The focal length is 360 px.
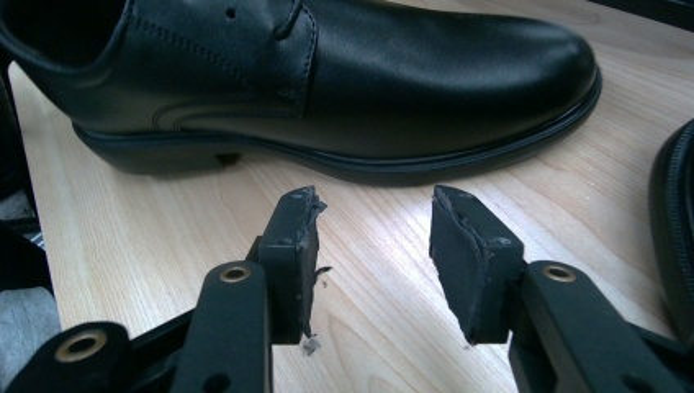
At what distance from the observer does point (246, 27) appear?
150 mm

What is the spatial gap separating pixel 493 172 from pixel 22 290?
33.8 centimetres

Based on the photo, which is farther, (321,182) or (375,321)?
(321,182)

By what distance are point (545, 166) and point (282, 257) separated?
0.494 feet

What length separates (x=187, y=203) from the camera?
0.723ft

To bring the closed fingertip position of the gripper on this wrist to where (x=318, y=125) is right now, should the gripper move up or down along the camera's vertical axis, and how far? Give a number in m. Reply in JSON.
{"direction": "up", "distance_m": 0.040}

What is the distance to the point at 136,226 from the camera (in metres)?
0.22

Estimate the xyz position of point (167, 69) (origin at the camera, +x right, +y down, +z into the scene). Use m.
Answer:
(-0.077, -0.055, 0.153)

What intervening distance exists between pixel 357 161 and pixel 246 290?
0.410ft

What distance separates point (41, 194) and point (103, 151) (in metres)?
0.11

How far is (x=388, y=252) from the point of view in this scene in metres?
0.17

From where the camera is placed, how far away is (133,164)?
21.1 centimetres

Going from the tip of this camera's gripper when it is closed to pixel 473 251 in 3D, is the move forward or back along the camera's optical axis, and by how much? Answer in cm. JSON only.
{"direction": "back", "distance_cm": 3.6}

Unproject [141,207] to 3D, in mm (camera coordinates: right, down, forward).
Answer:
(-133, 7, 230)

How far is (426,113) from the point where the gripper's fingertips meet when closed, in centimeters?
6.7

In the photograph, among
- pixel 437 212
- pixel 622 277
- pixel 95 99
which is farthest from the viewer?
pixel 95 99

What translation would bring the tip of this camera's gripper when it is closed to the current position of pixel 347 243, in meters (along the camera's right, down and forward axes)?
(-0.008, 0.017, 0.068)

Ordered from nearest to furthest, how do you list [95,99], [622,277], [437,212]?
[437,212]
[622,277]
[95,99]

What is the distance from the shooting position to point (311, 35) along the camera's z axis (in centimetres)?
15.3

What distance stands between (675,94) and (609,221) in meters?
0.08

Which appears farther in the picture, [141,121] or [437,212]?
[141,121]

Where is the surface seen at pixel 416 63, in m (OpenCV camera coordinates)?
(0.031, -0.058, 0.154)

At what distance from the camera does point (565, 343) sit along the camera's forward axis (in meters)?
0.05

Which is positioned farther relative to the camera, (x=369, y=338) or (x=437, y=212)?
(x=369, y=338)

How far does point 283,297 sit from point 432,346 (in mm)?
97

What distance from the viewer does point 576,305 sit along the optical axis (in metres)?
0.06

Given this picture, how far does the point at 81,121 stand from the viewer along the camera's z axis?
18.3 cm
